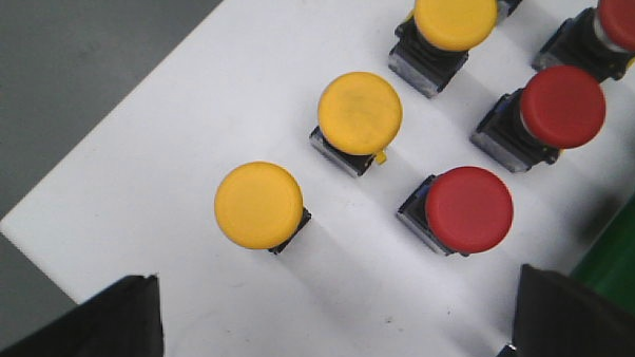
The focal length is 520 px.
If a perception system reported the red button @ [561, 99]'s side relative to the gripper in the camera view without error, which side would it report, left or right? right
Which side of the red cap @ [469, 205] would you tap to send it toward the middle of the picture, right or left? right
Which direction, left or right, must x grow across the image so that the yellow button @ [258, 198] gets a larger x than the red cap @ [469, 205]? left
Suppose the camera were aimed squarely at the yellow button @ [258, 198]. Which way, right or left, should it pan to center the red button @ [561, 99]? right
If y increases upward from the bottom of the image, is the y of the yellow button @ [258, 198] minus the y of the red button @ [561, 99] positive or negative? negative
